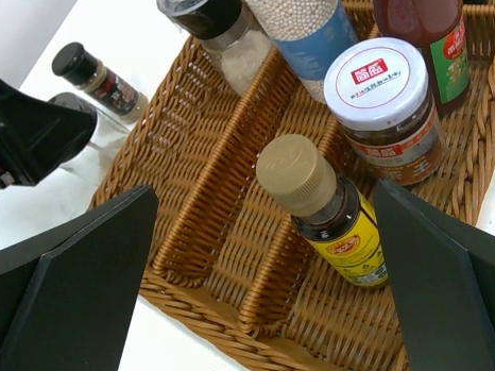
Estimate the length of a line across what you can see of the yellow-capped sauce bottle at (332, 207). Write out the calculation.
Physical size: about 3.6 cm
Opposite edges: (303, 236), (355, 187)
Size in the image = sqrt((355 - 303)^2 + (236 - 187)^2) = 71 px
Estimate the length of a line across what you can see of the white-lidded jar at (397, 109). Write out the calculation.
Physical size: about 5.7 cm
Opposite edges: (340, 124), (434, 101)
Size in the image = sqrt((434 - 340)^2 + (124 - 101)^2) = 97 px
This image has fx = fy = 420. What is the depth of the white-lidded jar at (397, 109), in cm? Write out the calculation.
Distance = focal length * physical size / size in the image = 420 * 5.7 / 97 = 24.7 cm
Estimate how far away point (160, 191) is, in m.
0.404
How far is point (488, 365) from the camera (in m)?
0.069
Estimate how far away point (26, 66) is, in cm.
72.9
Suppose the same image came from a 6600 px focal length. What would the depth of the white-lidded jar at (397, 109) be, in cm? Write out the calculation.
Distance = focal length * physical size / size in the image = 6600 * 5.7 / 97 = 387.8 cm
